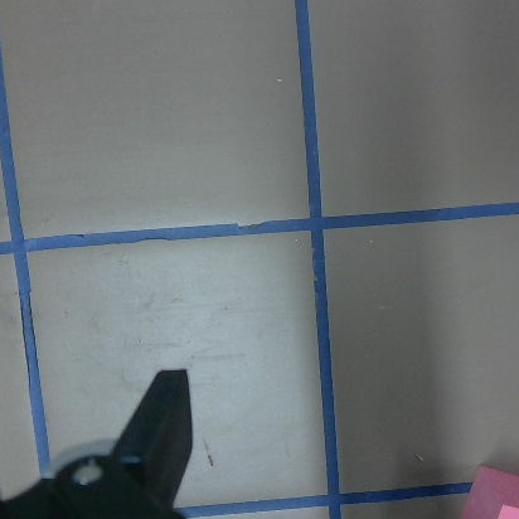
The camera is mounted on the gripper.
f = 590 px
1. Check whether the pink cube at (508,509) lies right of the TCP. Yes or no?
Yes
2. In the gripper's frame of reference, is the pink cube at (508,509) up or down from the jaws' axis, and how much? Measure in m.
Go 0.221 m down.
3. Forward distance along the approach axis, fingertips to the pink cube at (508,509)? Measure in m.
The pink cube at (508,509) is 0.246 m ahead.
